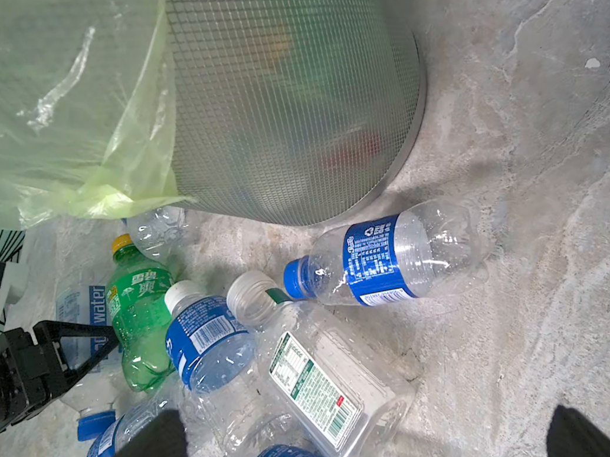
In distance from the camera, the green-and-white label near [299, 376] compared with the green bottle near [142, 277] is closer.
For the blue-capped bottle near [417, 252] to end up where the green-and-white label near [299, 376] is, the camera-frame move is 76 mm to the left, 79 mm down and 20 mm forward.
Horizontal move in the image needed to bring the green bottle near [142, 277] to the green-and-white label: right.
Vertical direction of the green-and-white label from the green bottle near [142, 277] in the frame: down
